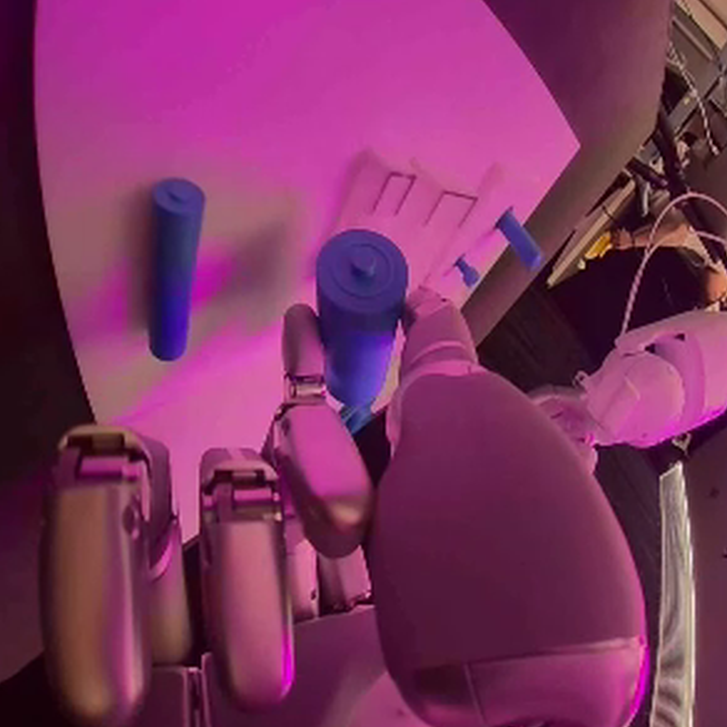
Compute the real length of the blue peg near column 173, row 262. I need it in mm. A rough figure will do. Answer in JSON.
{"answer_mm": 48}
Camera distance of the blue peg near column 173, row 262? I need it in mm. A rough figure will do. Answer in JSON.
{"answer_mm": 78}
